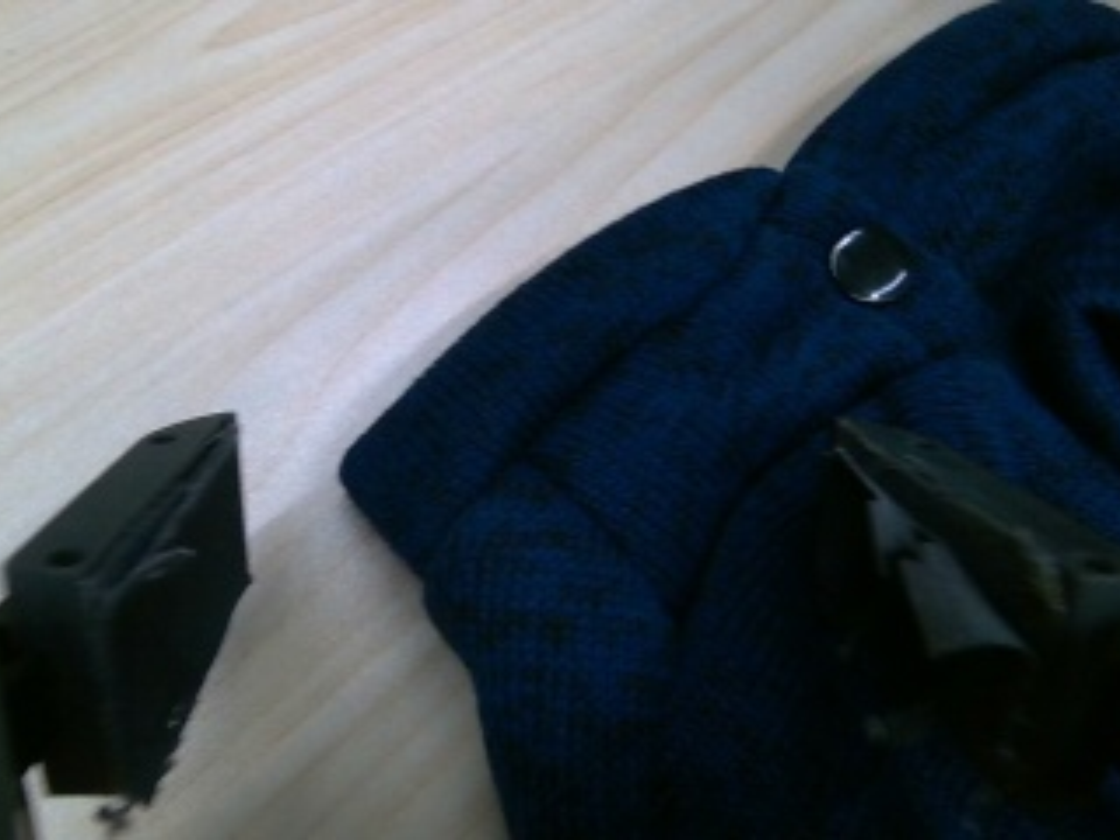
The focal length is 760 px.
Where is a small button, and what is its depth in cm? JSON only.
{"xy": [873, 260], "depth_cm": 10.1}
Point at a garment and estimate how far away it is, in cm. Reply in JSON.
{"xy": [582, 477], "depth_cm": 8.6}
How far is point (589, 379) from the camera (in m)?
0.093
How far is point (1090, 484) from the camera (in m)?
0.089
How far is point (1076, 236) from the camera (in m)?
0.107
